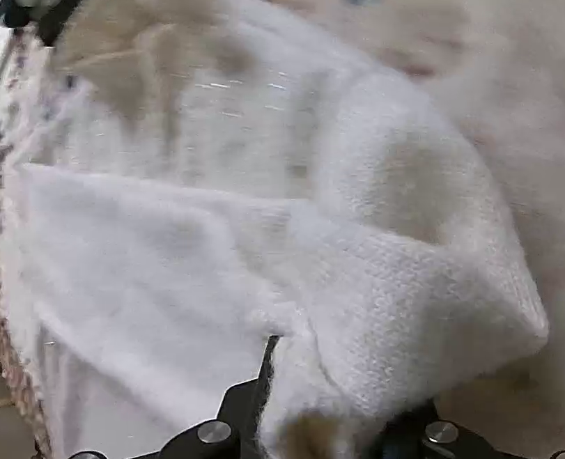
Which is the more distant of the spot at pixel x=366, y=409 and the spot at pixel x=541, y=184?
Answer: spot at pixel x=541, y=184
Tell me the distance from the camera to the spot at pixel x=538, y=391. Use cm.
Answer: 10.8
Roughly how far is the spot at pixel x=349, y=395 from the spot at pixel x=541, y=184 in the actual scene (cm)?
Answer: 8.3
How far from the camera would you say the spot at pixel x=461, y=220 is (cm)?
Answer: 10.0
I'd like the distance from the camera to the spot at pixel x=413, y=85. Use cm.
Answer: 13.7
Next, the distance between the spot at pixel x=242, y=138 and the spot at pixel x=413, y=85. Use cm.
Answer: 9.0
